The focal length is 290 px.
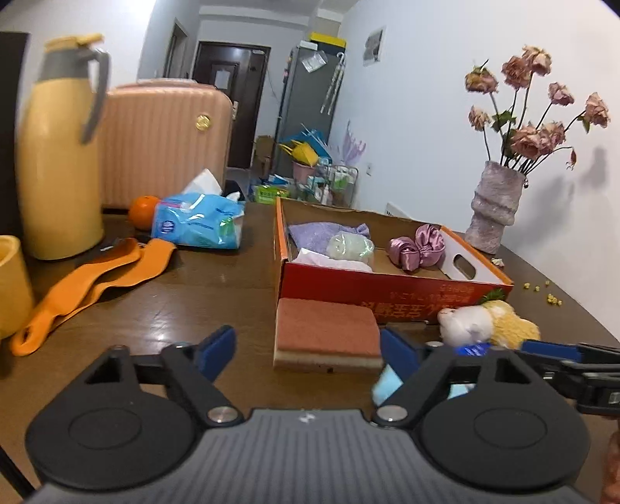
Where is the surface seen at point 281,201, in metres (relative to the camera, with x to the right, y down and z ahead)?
(-0.044, -0.093, 0.465)

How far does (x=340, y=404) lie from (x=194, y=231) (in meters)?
0.293

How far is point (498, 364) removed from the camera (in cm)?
7.7

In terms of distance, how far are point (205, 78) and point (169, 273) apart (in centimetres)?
461.5

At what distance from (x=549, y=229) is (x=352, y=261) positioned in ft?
2.365

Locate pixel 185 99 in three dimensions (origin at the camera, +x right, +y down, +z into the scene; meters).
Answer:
(-0.205, -0.263, 0.397)

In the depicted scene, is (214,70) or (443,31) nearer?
(443,31)

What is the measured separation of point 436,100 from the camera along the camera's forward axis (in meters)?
1.191

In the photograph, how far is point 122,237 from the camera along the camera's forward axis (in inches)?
15.05

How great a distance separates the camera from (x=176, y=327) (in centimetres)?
25.5

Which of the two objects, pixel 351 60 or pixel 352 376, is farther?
pixel 351 60

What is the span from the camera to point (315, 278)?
0.280m

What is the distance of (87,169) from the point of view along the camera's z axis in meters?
0.292

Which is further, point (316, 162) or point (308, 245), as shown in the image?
point (316, 162)

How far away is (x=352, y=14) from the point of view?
232.0 cm

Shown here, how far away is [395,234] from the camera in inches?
20.29

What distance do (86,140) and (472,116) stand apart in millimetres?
810

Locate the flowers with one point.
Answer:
(540,121)
